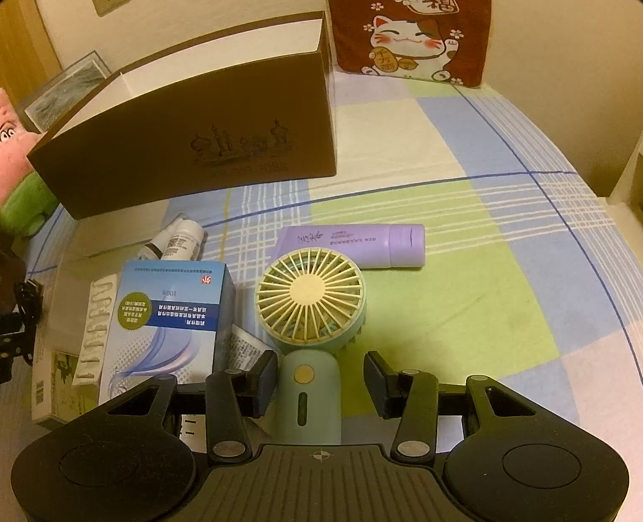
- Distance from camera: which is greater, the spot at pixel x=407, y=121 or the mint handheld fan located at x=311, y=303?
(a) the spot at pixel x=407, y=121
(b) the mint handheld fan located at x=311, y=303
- a
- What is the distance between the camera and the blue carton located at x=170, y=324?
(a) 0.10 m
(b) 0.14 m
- b
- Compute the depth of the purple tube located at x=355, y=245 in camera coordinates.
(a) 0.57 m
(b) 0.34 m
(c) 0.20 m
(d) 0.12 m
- c
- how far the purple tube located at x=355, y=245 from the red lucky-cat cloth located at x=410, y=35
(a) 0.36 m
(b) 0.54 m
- a
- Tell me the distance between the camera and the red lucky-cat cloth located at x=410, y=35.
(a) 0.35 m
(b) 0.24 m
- a
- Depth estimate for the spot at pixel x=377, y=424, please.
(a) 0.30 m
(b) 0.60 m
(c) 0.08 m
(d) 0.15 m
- d
